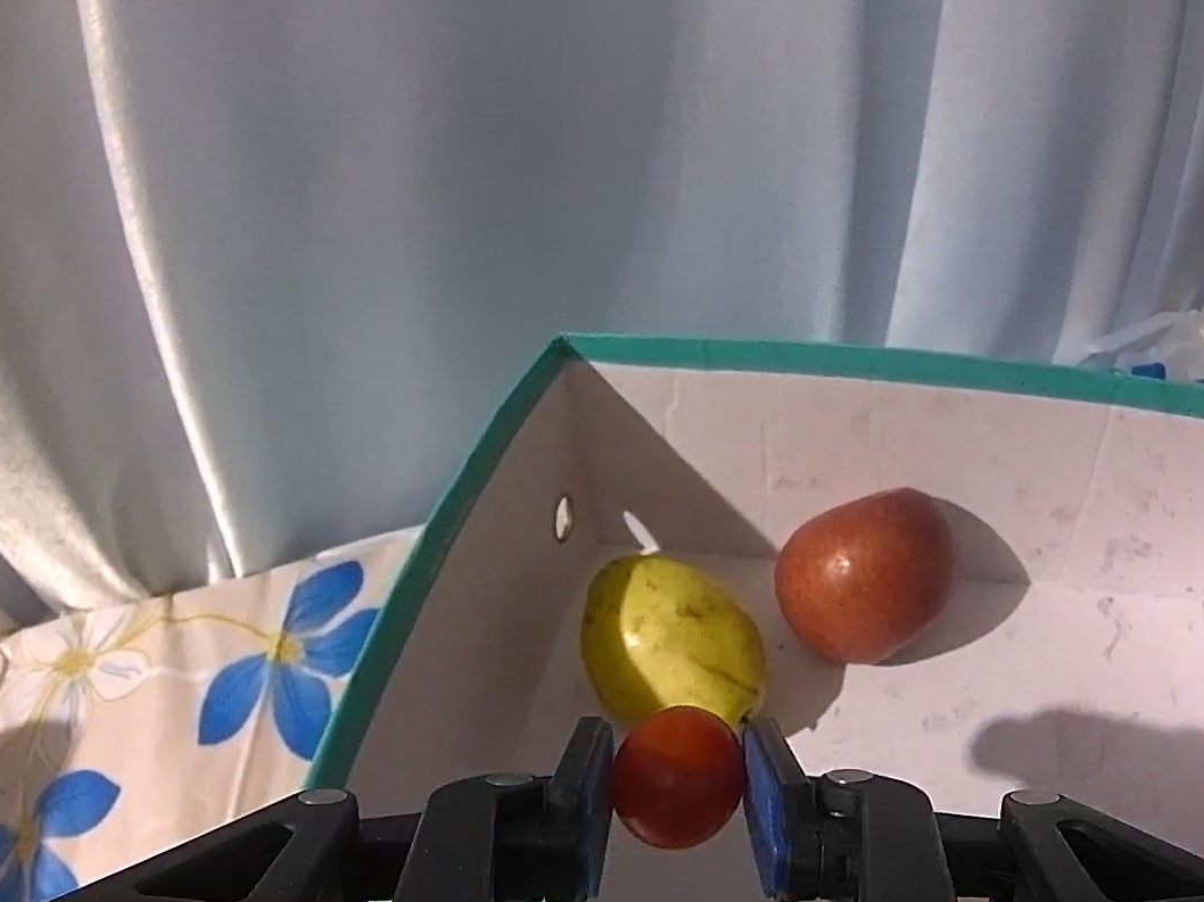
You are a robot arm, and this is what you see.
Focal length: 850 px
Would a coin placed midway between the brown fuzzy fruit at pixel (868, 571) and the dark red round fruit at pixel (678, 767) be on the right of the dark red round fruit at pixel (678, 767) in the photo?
yes
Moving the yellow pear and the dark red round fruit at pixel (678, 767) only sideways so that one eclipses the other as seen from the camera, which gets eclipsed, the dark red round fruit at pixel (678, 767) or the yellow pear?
the yellow pear
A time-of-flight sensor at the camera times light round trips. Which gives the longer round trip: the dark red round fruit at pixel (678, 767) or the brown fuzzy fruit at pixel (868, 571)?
the brown fuzzy fruit
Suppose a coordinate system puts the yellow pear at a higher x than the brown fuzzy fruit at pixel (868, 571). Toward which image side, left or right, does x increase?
left
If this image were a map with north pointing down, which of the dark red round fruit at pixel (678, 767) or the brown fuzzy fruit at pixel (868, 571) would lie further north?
the dark red round fruit
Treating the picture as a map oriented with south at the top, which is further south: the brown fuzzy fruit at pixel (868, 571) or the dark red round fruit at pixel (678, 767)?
the brown fuzzy fruit
